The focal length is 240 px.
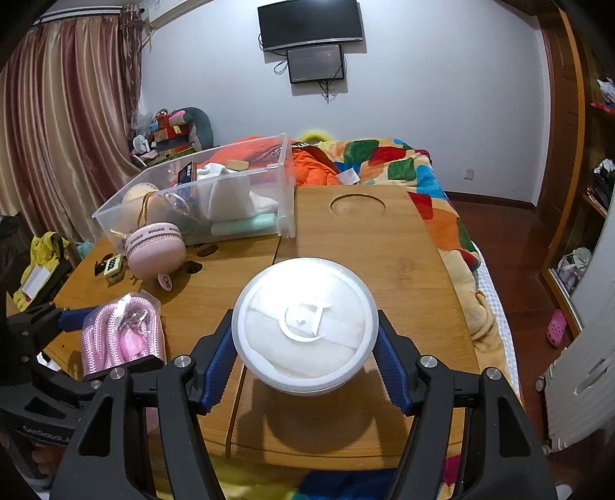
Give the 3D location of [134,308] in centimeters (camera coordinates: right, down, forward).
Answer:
(-13.8, 4.3, 15.5)

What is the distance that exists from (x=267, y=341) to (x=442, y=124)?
1.982 metres

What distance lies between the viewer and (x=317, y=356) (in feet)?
0.285

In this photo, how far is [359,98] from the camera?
1.432 m

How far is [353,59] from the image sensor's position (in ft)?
4.078

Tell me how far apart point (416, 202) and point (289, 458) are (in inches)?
24.52

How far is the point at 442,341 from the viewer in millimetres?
138

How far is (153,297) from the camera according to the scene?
0.180 meters

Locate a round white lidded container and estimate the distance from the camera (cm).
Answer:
[305,323], 9.6 cm

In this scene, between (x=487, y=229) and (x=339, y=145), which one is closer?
(x=339, y=145)

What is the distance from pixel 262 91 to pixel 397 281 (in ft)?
6.222

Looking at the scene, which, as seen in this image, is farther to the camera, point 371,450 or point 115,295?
point 115,295

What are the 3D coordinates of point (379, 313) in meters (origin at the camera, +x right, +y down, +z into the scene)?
(0.035, 0.027, 0.103)

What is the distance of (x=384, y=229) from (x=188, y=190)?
206 millimetres

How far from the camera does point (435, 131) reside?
4.717 feet

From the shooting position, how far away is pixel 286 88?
58.15 inches

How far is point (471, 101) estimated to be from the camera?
1.178m

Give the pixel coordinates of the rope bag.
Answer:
[123,334]

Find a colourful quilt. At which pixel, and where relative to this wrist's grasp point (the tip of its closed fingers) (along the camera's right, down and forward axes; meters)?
(404, 165), offset (0.328, -0.330, 0.555)

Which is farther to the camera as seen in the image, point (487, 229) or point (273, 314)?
point (487, 229)
